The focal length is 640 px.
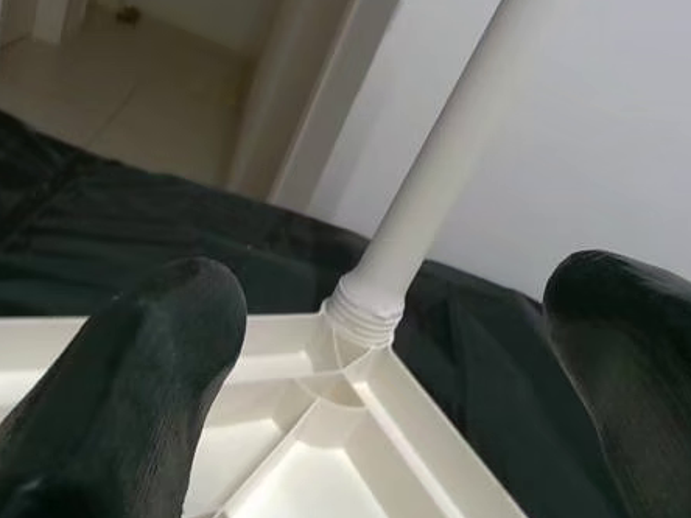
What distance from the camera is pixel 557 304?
0.10 meters

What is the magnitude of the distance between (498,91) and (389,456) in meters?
0.22

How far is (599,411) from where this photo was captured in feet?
0.29

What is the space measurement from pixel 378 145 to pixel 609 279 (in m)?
0.56

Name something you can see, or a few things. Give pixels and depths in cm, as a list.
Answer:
- standing leg [459, 143]: 38.0 cm

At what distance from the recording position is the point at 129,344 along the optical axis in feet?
0.22

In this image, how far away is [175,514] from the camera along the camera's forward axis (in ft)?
0.26

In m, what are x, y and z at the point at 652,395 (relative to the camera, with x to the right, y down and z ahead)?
(0.036, 0.016, 0.074)

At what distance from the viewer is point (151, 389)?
68mm

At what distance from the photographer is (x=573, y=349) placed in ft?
0.31

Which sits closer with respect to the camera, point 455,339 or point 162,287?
point 162,287

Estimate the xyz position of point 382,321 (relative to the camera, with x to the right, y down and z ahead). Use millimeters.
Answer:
(23, 38, 397)

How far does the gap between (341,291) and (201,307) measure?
321mm

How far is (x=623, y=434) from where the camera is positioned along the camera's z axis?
0.08 metres

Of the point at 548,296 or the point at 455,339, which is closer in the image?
the point at 548,296

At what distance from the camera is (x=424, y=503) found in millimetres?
353

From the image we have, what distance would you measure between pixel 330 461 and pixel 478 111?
0.23 meters
